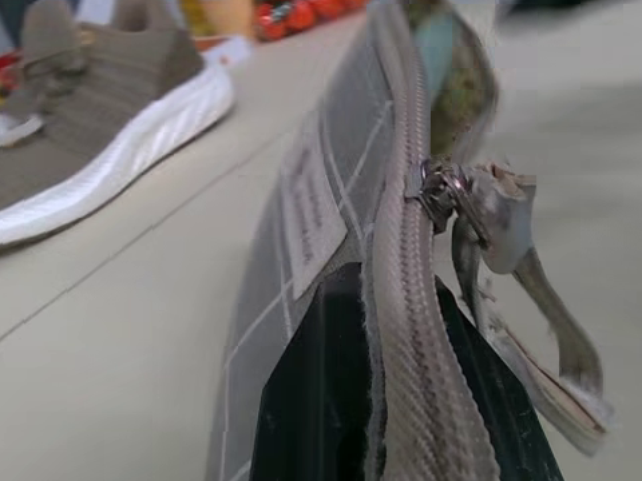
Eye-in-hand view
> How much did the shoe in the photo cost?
The photo gives no way to tell what the shoe cost.
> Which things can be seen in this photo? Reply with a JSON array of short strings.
["grey zippered pouch", "zipper pull", "shoe", "black gripper fingers", "blurry red and orange items", "pale floor"]
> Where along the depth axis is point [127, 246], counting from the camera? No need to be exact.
29 cm
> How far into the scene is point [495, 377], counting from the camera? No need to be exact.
6 cm
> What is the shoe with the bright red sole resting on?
The sole is white, not red; it's on a pale floor.
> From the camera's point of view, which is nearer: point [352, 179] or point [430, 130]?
point [430, 130]
